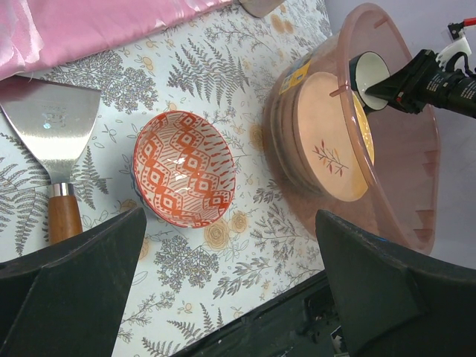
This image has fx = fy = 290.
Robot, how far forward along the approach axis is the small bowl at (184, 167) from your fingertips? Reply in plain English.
The fingertips would draw level with the small bowl at (184, 167) after a forward move of 143 millimetres.
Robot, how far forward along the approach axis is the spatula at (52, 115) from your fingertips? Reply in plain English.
The fingertips would draw level with the spatula at (52, 115) after a forward move of 128 millimetres.
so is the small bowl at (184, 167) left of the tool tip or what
yes
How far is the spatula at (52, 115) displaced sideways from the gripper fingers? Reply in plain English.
The horizontal offset in the image from the tool tip to the spatula at (52, 115) is 160 millimetres left.
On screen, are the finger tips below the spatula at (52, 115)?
Yes.
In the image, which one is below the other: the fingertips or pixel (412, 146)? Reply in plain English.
In the image, the fingertips are below pixel (412, 146).
